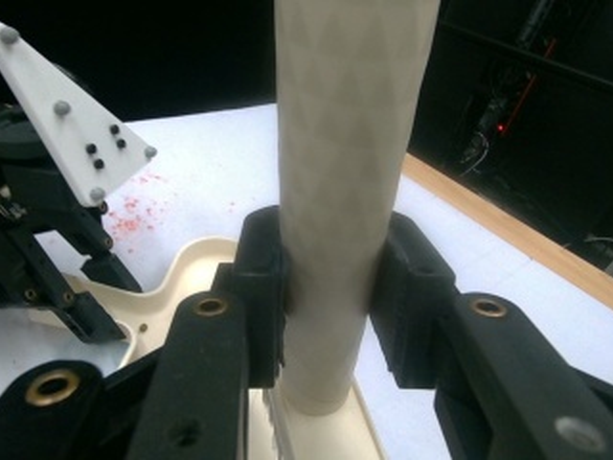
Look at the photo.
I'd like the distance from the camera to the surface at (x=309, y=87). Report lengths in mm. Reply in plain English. The surface at (x=309, y=87) is at a depth of 65 millimeters.
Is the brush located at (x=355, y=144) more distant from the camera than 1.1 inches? Yes.
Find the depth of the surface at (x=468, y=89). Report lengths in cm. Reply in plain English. The estimated depth of the surface at (x=468, y=89) from the camera is 146.5 centimeters.
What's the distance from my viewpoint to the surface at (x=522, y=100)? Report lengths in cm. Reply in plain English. From the lens, the surface at (x=522, y=100) is about 183.4 centimeters away.
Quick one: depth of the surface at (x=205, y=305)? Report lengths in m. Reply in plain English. From where the picture was taken, the surface at (x=205, y=305) is about 0.072 meters away.
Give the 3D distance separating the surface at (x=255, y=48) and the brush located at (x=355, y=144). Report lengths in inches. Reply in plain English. distance from the surface at (x=255, y=48) to the brush located at (x=355, y=144) is roughly 54.7 inches
